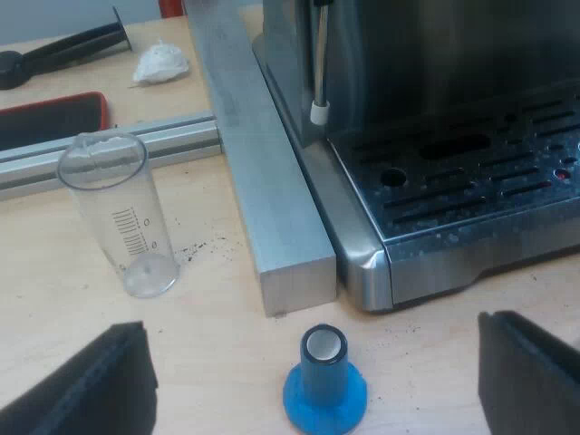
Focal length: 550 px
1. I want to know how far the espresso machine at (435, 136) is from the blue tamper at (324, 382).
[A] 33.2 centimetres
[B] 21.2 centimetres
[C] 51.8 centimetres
[B] 21.2 centimetres
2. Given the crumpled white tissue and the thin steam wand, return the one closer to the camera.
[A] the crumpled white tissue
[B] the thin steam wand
[B] the thin steam wand
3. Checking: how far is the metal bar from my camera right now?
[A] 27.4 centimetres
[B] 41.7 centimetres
[B] 41.7 centimetres
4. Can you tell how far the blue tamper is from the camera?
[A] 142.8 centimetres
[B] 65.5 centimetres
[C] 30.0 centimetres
[C] 30.0 centimetres
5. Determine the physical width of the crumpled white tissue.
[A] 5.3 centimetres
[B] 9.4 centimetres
[A] 5.3 centimetres
